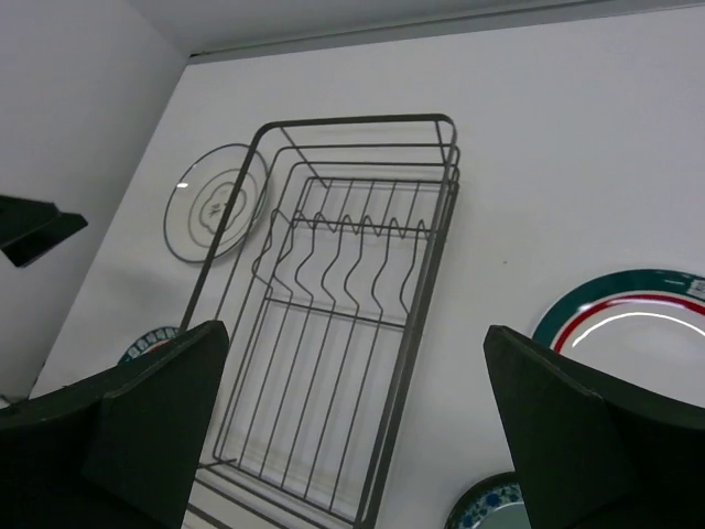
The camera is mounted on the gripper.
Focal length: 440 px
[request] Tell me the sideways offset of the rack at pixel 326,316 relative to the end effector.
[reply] Left: 3.5 cm
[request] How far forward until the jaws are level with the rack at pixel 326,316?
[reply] Around 21.3 cm
